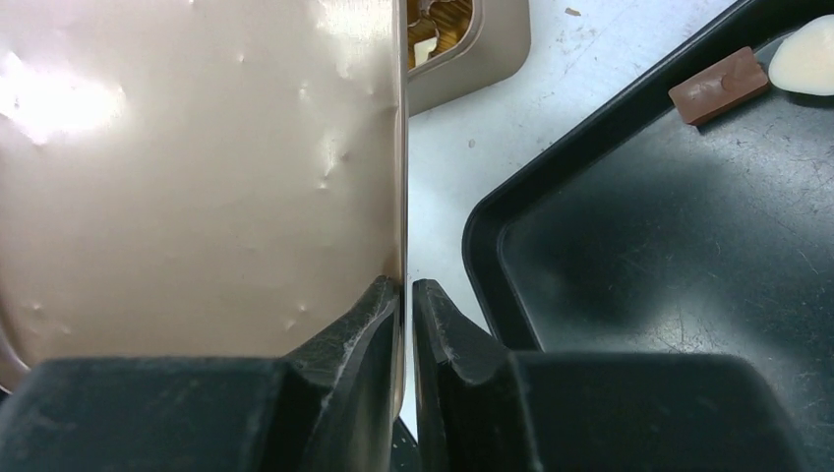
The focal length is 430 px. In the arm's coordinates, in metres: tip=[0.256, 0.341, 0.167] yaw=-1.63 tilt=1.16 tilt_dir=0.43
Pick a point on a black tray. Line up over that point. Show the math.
Black tray: at (650, 241)
Where the gripper would land: (601, 278)
Error right in the picture ≈ 0.029 m
Error up in the picture ≈ 0.022 m
Picture right, in the arm's axes = (cos(yaw), sin(yaw)) = (cos(-1.63), sin(-1.63)) = (-0.059, -0.998)
Picture up, in the arm's axes = (-sin(yaw), cos(yaw)) = (0.998, -0.059)
Move = error right · picture right + error up · picture up = 0.029 · (-0.059, -0.998) + 0.022 · (0.998, -0.059) = (0.020, -0.030) m
Goal = tip + move = (0.256, 0.341) + (0.020, -0.030) = (0.276, 0.311) m
Distance to move = √(0.020² + (-0.030)²) = 0.036 m
Lined up to begin with (within 0.02 m)? 0.036 ≥ 0.02, so no
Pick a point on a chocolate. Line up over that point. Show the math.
Chocolate: at (731, 81)
Where the gripper would land: (601, 278)
Error right in the picture ≈ 0.073 m
Error up in the picture ≈ 0.094 m
Picture right, in the arm's axes = (cos(yaw), sin(yaw)) = (cos(-1.63), sin(-1.63)) = (-0.059, -0.998)
Picture up, in the arm's axes = (-sin(yaw), cos(yaw)) = (0.998, -0.059)
Move = error right · picture right + error up · picture up = 0.073 · (-0.059, -0.998) + 0.094 · (0.998, -0.059) = (0.090, -0.078) m
Goal = tip + move = (0.256, 0.341) + (0.090, -0.078) = (0.346, 0.263) m
Distance to move = √(0.090² + (-0.078)²) = 0.119 m
Lined up to begin with (within 0.02 m)? 0.119 ≥ 0.02, so no
